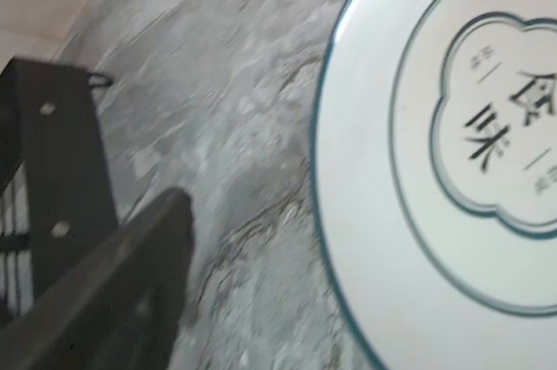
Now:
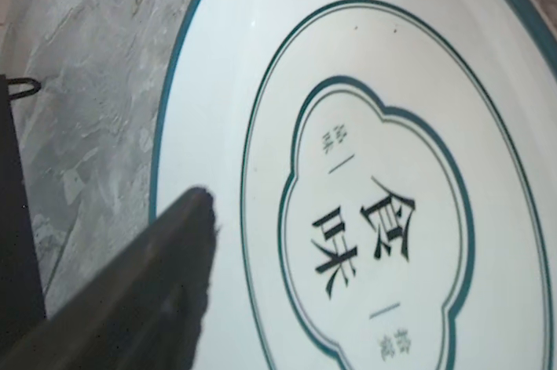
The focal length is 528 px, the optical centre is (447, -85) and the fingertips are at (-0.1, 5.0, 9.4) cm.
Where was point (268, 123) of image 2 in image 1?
[418, 64]
